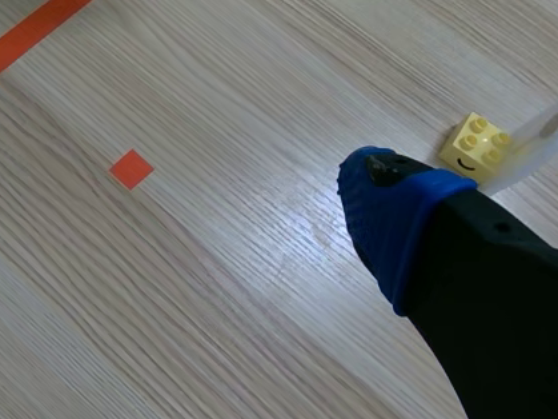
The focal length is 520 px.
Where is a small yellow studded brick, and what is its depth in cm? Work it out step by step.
Position in the image: (474, 151)
Edges: (453, 133), (499, 164)
Span in the image = sqrt((499 - 453)^2 + (164 - 133)^2) = 55 px
Real span ≈ 3.5 cm
Depth = focal length * real span / span in the image = 520 * 3.5 / 55 = 33.1 cm
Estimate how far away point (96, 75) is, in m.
0.344
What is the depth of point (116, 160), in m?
0.323
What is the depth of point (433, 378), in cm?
29.8
